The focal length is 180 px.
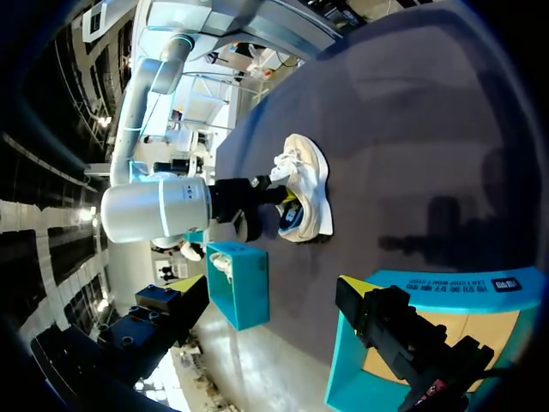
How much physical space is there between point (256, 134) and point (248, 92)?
256.4cm

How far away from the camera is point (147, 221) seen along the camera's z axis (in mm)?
223

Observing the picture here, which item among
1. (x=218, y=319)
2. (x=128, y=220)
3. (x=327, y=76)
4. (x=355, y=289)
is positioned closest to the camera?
(x=355, y=289)

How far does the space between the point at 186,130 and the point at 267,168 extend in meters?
3.509

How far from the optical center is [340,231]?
0.394 metres

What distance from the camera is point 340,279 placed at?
0.095 m

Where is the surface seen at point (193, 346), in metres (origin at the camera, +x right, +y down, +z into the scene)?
(-3.774, 6.460, 6.209)

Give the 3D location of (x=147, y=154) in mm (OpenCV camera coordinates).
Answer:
(-4195, -1878, 4786)

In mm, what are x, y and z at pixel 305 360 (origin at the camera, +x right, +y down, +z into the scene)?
(111, 505, 450)

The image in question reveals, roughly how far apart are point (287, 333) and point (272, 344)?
199.6 centimetres

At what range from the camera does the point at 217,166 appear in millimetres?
1179

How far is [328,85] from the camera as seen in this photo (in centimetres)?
40.6

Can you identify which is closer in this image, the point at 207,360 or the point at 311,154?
the point at 311,154

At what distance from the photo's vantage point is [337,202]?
40.5 cm

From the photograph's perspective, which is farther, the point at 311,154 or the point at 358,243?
the point at 311,154

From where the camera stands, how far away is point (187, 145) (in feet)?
11.049

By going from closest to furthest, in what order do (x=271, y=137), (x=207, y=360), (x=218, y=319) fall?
(x=271, y=137) < (x=218, y=319) < (x=207, y=360)

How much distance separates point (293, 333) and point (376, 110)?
2.240ft

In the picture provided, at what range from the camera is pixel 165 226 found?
9.52 inches

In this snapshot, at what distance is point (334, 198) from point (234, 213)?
238 millimetres

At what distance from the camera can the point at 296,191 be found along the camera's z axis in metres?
0.379

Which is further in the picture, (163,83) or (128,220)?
(163,83)

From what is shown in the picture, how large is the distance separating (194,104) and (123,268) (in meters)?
6.990
